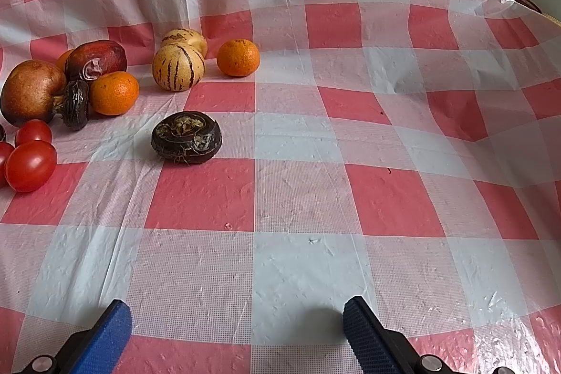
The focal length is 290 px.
### If the image is read out row by row starting from the top, is the dark round fruit @ x=187, y=136 reached after the large red-brown fruit @ x=94, y=58?
Yes.

### If this photo were rotated a quarter turn counterclockwise, would the dark round fruit @ x=187, y=136 end up below or above the small red fruit @ x=34, y=129?
Above.

### Sorting the dark round fruit @ x=187, y=136 and the large red-brown fruit @ x=94, y=58 by pixel row counted from the top, smallest first, which ends up first in the list: the large red-brown fruit @ x=94, y=58 or the dark round fruit @ x=187, y=136?
The large red-brown fruit.

### To have a horizontal scan of the image reach the large red-brown fruit @ x=94, y=58 before the dark round fruit @ x=187, y=136, should it begin at the right or left edge?
Left.

### Imagine arms parked at each side of the frame. Which arm, right or left, would need to stretch more to reach the small red fruit @ x=34, y=129?
Right.

